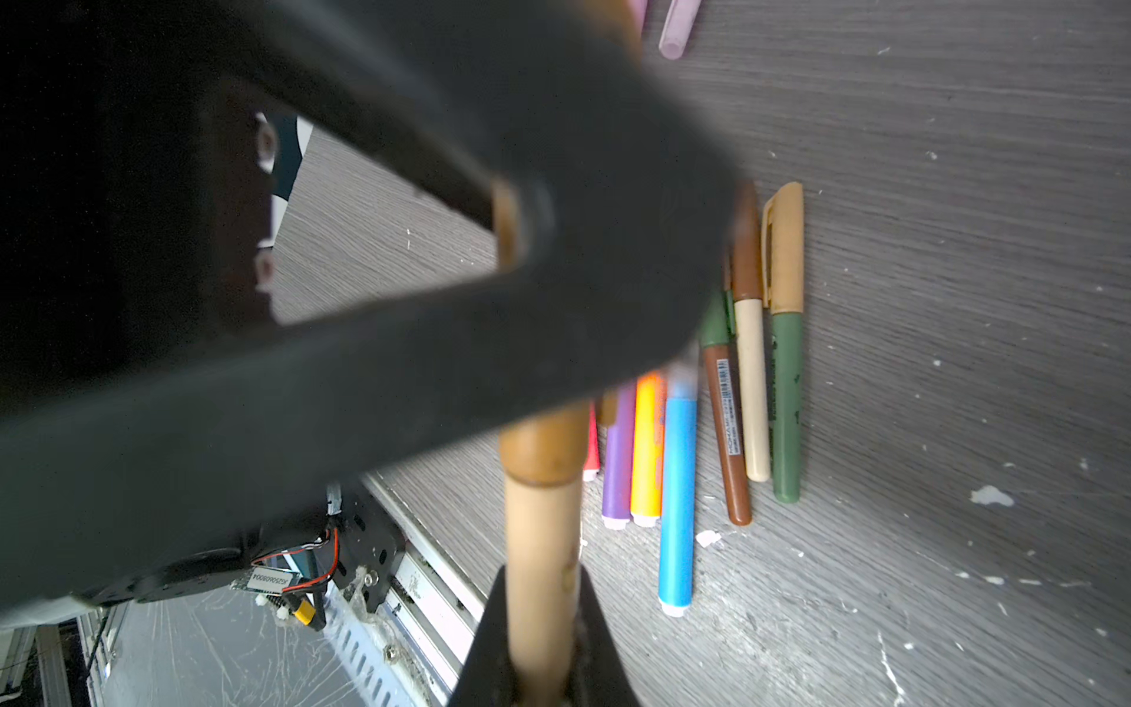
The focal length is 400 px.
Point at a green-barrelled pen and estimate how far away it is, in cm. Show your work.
Pixel: (783, 217)
Opposite edges: (782, 187), (782, 502)
Size in pixels = 502 - 187 = 315 px
Real size ≈ 13.6 cm
Distance from the camera = focal length * real size / size in pixels = 400 * 13.6 / 315 = 17.3 cm
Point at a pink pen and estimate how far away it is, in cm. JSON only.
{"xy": [673, 38], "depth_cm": 22.4}
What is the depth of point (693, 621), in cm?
19.5
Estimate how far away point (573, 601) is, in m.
0.061
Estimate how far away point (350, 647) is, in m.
0.308
